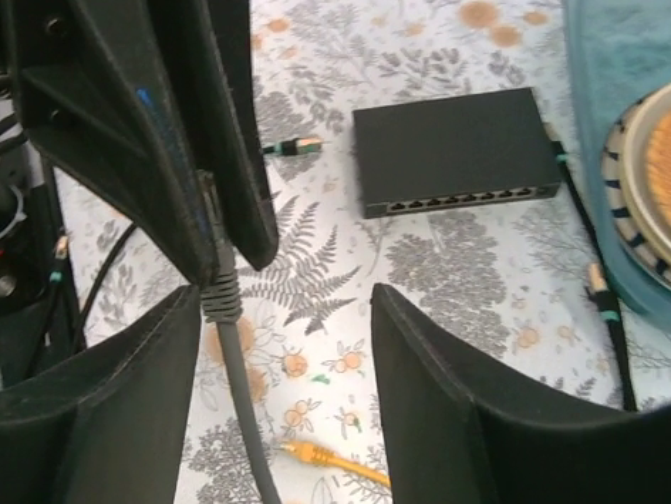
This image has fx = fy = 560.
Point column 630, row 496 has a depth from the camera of 0.04 m.
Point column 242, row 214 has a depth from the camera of 0.15 m.
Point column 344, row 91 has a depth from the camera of 0.55 m.
